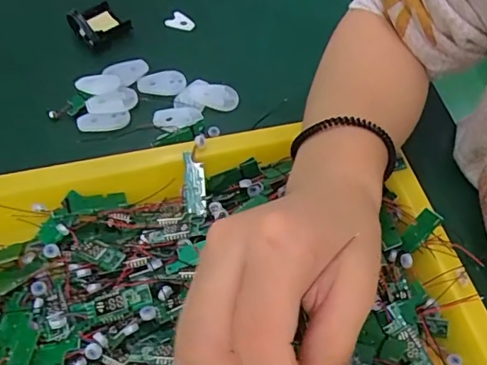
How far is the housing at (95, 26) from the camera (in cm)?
39.5
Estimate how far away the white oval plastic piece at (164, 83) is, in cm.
37.6
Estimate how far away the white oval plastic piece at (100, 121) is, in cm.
35.0
